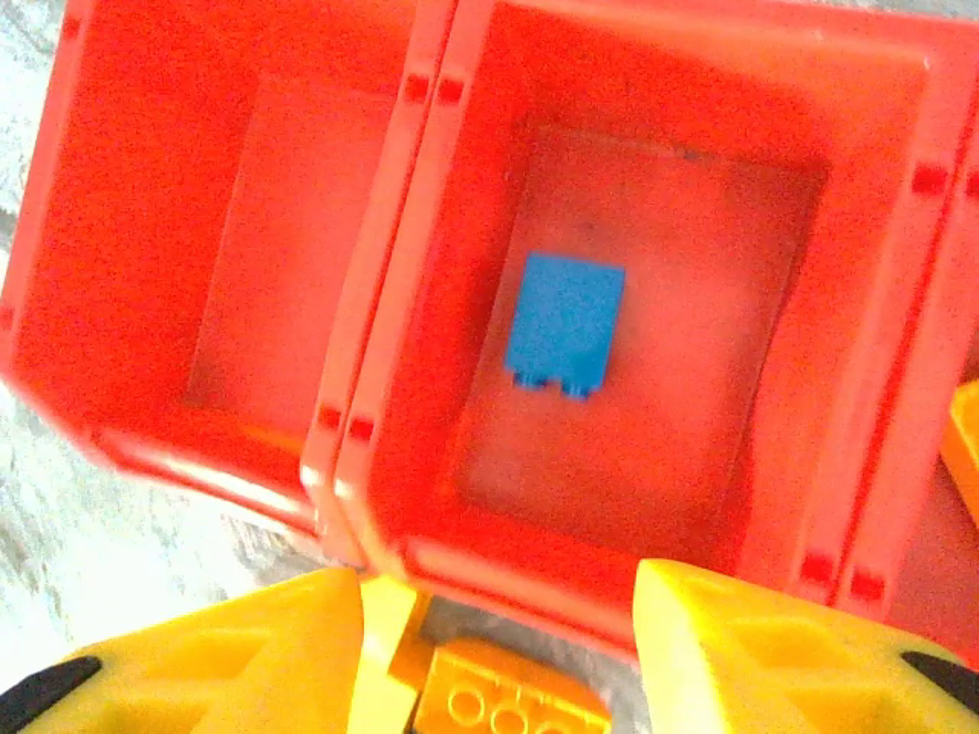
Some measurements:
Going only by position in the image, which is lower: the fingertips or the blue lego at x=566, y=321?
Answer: the fingertips
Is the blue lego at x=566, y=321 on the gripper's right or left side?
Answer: right
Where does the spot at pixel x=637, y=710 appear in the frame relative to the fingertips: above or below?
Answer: below
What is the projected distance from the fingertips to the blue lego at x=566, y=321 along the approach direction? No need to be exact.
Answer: 11 centimetres
